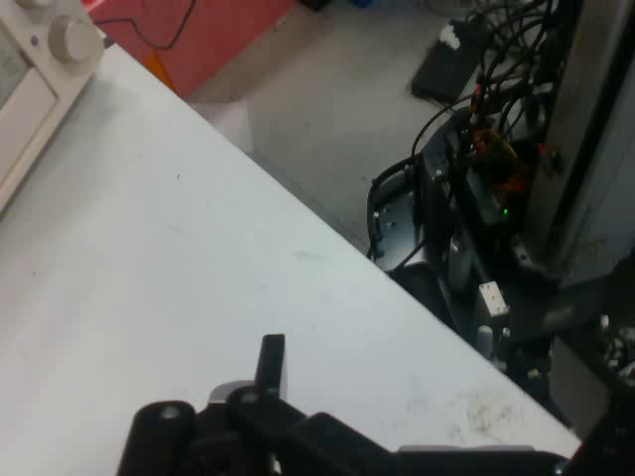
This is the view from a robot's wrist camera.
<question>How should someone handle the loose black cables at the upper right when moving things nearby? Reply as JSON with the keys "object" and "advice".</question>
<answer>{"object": "black cables", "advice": "Move them gently and avoid pulling or snagging them."}</answer>
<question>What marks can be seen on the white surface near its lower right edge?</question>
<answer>There are faint brownish smudges or scuffs on it.</answer>
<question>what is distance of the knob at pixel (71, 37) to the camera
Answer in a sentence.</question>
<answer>The knob at pixel (71, 37) is at a depth of 53.2 centimeters.</answer>
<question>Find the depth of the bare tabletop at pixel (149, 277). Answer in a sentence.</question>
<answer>Measured from the camera, the bare tabletop at pixel (149, 277) is 48.8 centimeters away.</answer>
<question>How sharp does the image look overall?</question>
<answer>Slightly blurry and grainy</answer>
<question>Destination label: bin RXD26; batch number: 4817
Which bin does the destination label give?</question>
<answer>The destination label gives bin RXD26.</answer>
